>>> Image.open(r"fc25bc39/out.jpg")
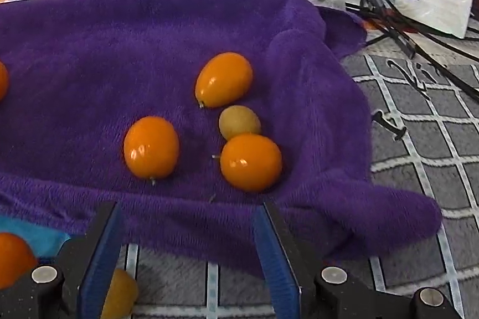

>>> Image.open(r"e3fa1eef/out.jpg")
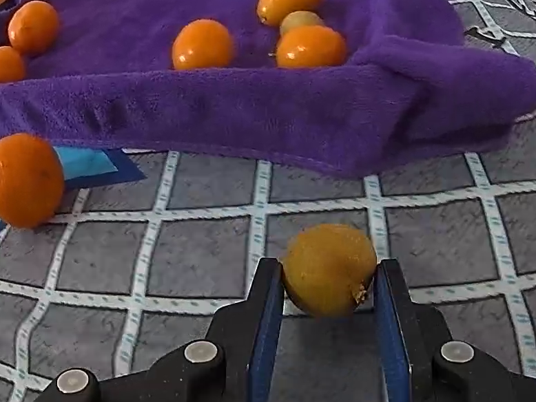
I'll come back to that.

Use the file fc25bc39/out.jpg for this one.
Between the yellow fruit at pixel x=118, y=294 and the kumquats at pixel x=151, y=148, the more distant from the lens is the kumquats.
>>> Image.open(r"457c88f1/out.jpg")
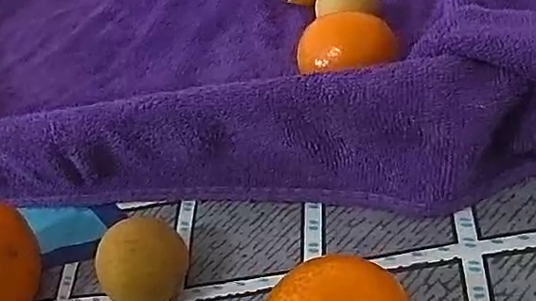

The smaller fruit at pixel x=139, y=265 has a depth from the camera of 151 millimeters.
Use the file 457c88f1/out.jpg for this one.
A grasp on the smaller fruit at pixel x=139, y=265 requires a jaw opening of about 27 millimeters.
